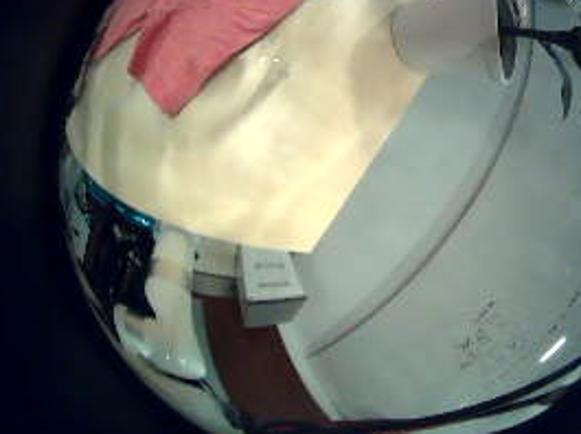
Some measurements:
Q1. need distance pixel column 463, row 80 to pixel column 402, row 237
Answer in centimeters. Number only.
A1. 89.3

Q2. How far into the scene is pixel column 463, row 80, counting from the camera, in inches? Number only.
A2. 11.4

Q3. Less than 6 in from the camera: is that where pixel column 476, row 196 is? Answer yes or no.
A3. no

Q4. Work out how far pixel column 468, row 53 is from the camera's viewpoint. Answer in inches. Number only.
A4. 2.1

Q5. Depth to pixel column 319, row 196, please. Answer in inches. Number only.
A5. 14.5

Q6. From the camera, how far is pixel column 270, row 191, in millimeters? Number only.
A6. 336

